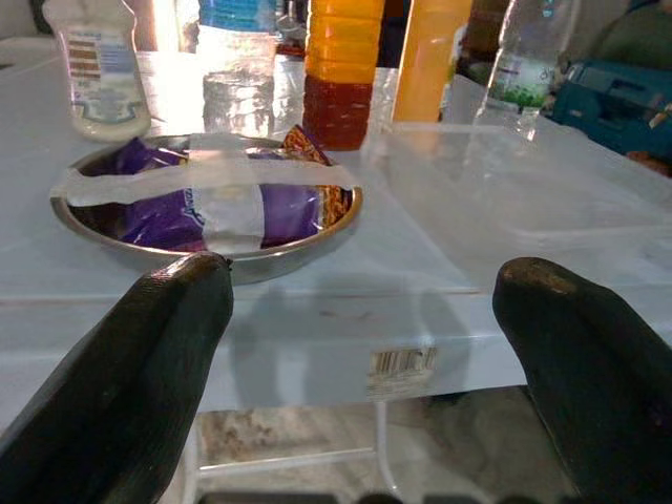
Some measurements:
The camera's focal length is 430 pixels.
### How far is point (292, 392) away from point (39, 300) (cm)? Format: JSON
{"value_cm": 11.2}

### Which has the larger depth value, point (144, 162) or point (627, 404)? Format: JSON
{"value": "point (144, 162)"}

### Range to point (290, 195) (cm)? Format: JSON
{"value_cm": 22.3}

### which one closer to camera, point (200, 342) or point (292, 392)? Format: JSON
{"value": "point (200, 342)"}

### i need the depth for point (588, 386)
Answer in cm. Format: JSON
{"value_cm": 6.9}

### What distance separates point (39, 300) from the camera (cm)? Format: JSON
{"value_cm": 17.7}

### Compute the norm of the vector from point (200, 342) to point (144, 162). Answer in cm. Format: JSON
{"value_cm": 19.1}

